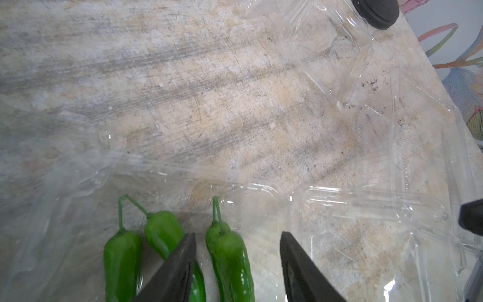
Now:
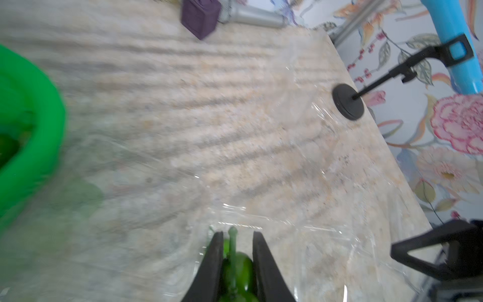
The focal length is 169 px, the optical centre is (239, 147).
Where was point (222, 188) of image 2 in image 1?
[151, 142]
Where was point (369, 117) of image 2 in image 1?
[406, 26]
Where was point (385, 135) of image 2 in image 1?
[427, 52]
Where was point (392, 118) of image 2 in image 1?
[439, 26]
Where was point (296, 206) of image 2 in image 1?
[296, 161]
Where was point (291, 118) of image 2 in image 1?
[283, 24]
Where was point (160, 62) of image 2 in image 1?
out of view
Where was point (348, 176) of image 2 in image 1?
[377, 109]
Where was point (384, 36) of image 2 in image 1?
out of view
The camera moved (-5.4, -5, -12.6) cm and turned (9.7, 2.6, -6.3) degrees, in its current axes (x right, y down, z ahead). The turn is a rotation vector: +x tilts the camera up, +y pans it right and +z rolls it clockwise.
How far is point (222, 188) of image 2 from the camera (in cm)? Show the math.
Same point in image 1: (151, 142)
Lens distortion: small
Without the rotation = (151, 142) rotated by (-9.7, -2.6, 6.3) degrees = (140, 161)
Parallax in x = 140 - 222 = -82 px
Pixels from centre = 140 - 239 = -99 px
Depth = (focal length * move right - pixels from centre * move ahead) / parallax = (169 * (-5.4) - (-99) * (-12.6)) / (-82) = (-912.6 - 1247.4) / (-82) = -2160 / (-82) = 26.3 cm
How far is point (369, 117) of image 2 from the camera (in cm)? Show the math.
Same point in image 1: (406, 26)
Lens distortion: small, but non-square pixels can throw off triangulation
Depth ≈ 53.2 cm
